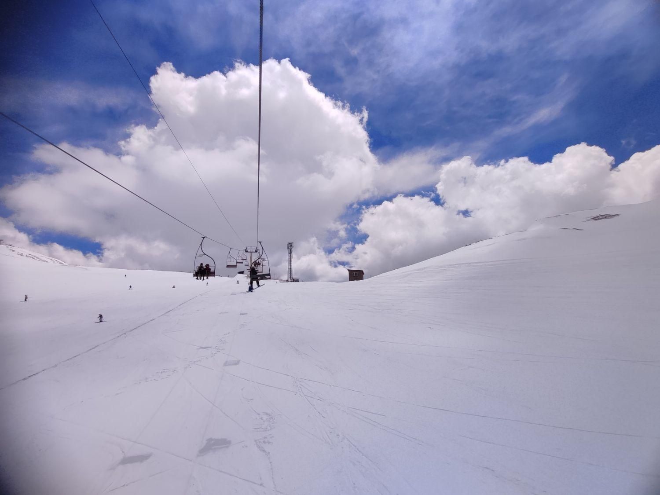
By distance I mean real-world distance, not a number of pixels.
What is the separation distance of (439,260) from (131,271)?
30987 mm

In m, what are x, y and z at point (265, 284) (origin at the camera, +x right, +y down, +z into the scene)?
(-5.81, 3.32, 21.55)

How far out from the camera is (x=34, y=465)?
209 cm

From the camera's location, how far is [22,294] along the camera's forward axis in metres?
10.7

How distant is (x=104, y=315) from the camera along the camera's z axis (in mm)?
7348

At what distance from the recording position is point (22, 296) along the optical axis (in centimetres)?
1016

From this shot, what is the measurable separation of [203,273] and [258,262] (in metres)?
6.37

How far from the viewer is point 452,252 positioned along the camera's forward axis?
14.9 metres

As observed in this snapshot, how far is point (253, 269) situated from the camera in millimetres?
15320

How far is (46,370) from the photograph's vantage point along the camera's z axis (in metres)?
3.82

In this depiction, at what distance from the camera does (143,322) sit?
660 centimetres

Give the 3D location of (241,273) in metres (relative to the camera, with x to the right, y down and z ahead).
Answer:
(-15.72, 4.70, 42.28)

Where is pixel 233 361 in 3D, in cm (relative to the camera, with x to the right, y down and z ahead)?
(-166, 196, 410)

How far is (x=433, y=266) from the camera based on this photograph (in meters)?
11.8

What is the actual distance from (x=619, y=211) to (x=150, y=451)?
55.9ft

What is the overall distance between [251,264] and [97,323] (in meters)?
9.56
